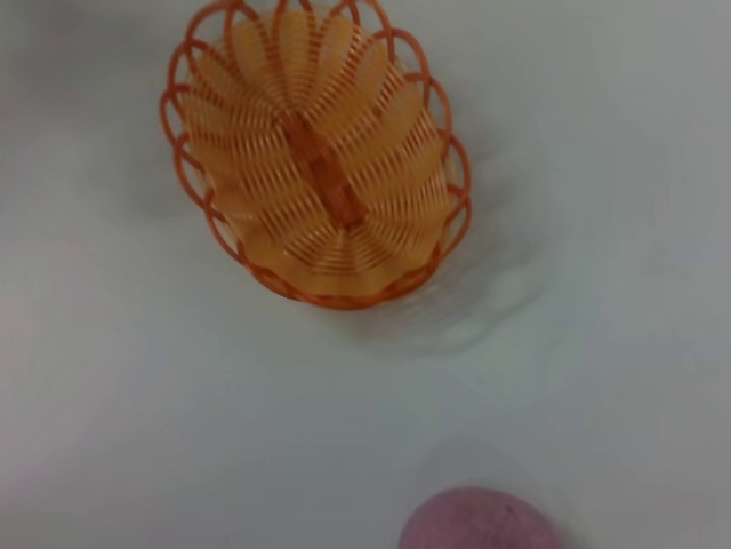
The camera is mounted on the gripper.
From the camera's point of view, is the basket @ column 313, row 154 more than 20 centimeters away? True or false? True.
Does the spot at pixel column 346, row 492 lie farther from the camera than the spot at pixel column 88, row 240? True or false? False.
The spot at pixel column 88, row 240 and the spot at pixel column 206, row 71: distance? Somewhere around 10.4 centimeters.
How far into the scene is the spot at pixel column 398, row 245, counting from the camera? Close to 32.7 centimeters.
Tell me the distance from the camera to the spot at pixel column 332, row 219. 34.2 centimeters, roughly.
